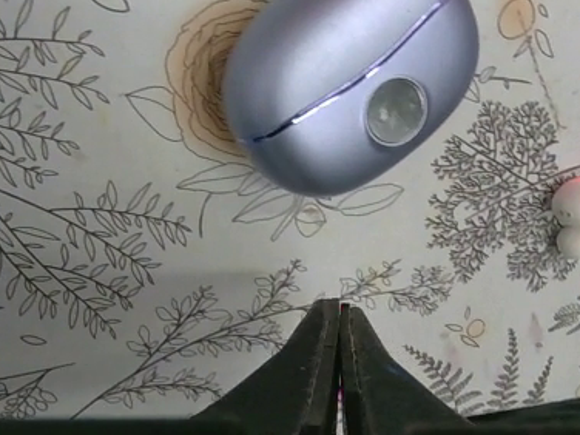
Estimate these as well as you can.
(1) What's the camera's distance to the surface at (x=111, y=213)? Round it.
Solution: approx. 6 in
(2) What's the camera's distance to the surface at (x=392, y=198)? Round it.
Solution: approx. 7 in
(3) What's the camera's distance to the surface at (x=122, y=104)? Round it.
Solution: approx. 6 in
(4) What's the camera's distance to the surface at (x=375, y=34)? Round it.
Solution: approx. 5 in
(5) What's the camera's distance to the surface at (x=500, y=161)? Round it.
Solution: approx. 7 in
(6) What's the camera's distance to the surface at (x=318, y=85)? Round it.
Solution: approx. 5 in
